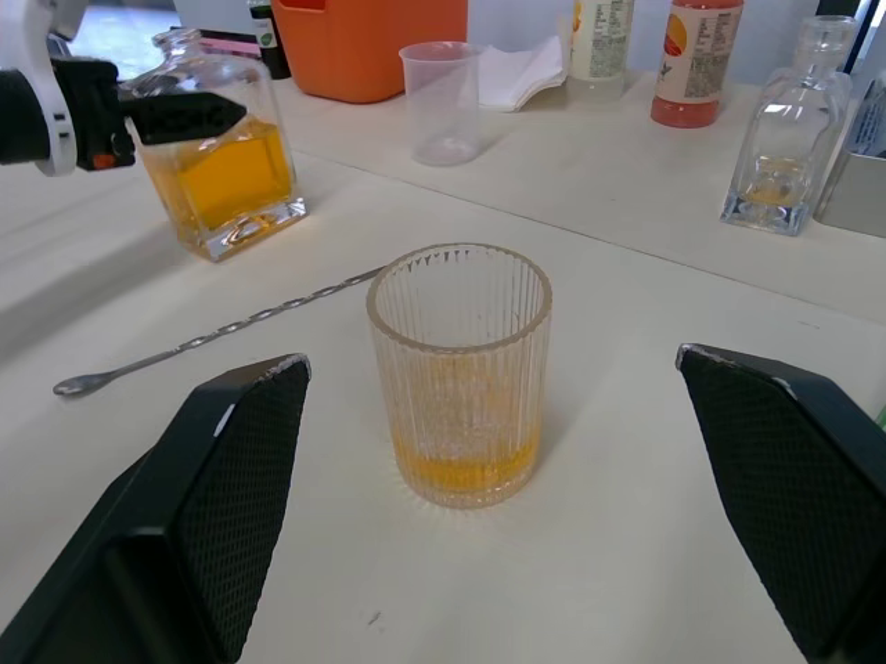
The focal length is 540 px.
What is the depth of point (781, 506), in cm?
7.4
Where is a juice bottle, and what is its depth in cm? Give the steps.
Location: (702, 26)
Endpoints: (664, 53), (726, 68)
Size in pixels = sqrt((726 - 664)^2 + (68 - 53)^2) = 64 px
Actual size ≈ 5.8 cm
Depth = focal length * actual size / size in pixels = 540 * 5.8 / 64 = 48.9 cm
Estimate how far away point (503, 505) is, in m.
0.233
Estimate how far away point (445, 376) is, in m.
0.173
